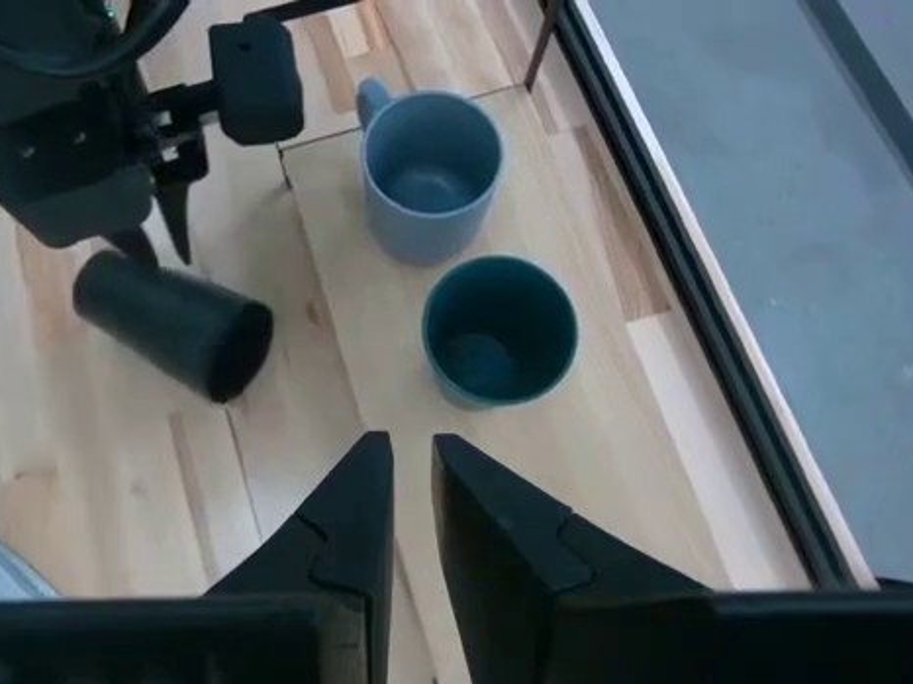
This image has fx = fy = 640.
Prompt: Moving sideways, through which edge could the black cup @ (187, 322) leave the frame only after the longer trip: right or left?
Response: right

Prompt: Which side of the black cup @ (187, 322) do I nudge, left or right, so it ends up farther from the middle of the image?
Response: right

